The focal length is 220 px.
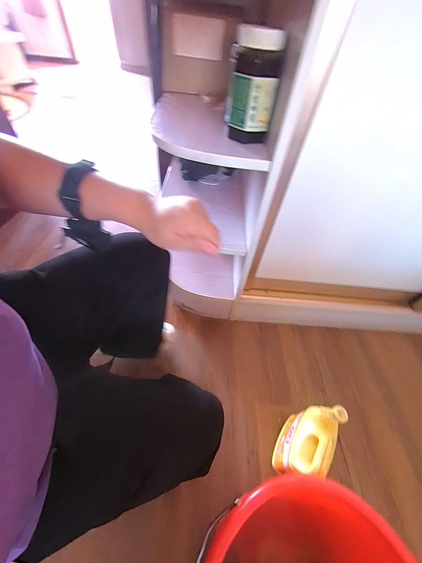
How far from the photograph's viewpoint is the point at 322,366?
75.9 centimetres

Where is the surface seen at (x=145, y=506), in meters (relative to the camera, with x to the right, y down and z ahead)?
(-0.155, 0.535, 0.525)

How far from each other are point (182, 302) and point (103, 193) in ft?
1.89

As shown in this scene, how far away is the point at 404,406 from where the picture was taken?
709 mm

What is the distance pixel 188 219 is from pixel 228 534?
0.43 meters

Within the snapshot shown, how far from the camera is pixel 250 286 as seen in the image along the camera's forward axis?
0.78 metres

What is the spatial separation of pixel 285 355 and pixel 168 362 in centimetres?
39.7

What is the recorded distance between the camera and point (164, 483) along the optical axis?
39.1cm

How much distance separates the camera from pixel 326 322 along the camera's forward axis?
83.1 centimetres

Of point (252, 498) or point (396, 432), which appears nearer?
point (252, 498)

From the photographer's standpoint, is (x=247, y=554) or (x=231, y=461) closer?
(x=247, y=554)

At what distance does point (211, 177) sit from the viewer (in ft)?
2.44

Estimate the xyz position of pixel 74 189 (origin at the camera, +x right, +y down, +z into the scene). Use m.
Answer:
(-0.168, -0.113, 0.272)

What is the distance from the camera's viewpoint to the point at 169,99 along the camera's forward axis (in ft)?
2.06

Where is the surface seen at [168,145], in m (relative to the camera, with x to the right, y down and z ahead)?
(-0.081, -0.260, 0.424)

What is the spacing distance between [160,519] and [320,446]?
0.40 meters

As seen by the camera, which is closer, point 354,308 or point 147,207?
point 147,207

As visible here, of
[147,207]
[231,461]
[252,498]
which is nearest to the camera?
[147,207]

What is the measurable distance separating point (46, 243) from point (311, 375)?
1226 mm

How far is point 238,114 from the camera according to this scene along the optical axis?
0.43m

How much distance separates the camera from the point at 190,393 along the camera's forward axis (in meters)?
0.48

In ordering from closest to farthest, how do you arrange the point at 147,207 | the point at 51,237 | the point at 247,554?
the point at 147,207 < the point at 247,554 < the point at 51,237

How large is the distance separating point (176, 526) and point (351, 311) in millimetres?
762
